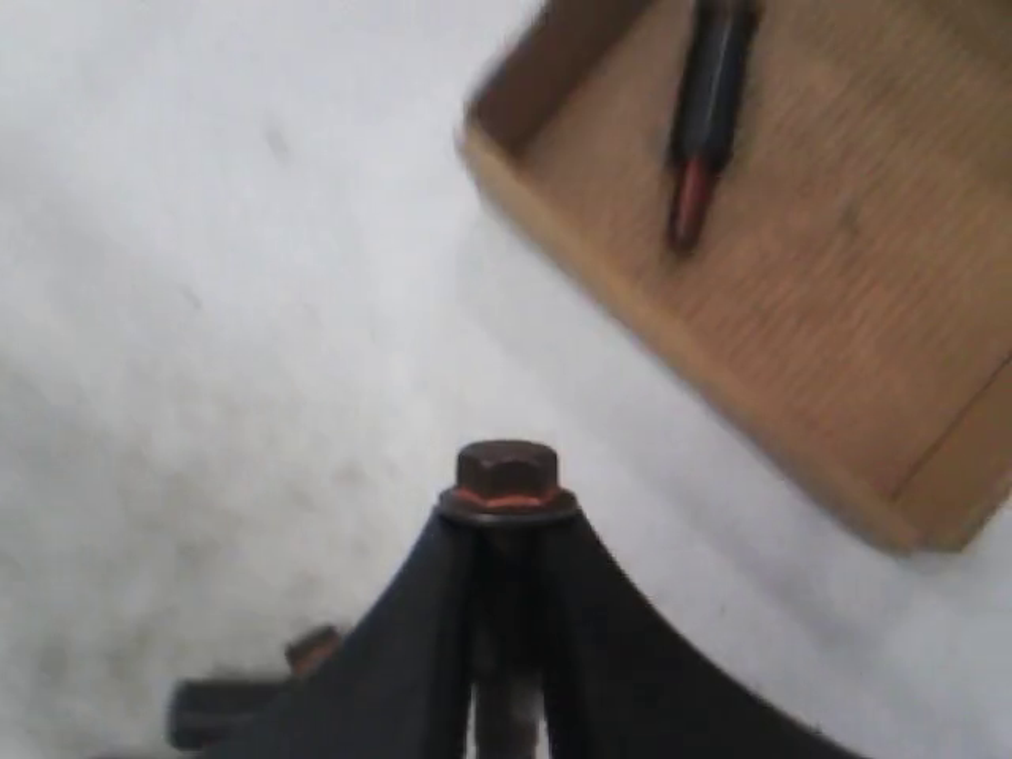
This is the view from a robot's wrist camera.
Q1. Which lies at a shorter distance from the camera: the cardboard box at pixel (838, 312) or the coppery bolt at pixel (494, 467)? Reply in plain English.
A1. Of the coppery bolt at pixel (494, 467) and the cardboard box at pixel (838, 312), the one nearer the lens is the coppery bolt.

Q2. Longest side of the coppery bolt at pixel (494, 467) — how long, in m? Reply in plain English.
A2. Physically, the coppery bolt at pixel (494, 467) is about 0.014 metres in length.

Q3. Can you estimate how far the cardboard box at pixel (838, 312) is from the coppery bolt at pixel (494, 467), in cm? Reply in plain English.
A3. A straight line from the coppery bolt at pixel (494, 467) to the cardboard box at pixel (838, 312) would be 13.6 centimetres long.

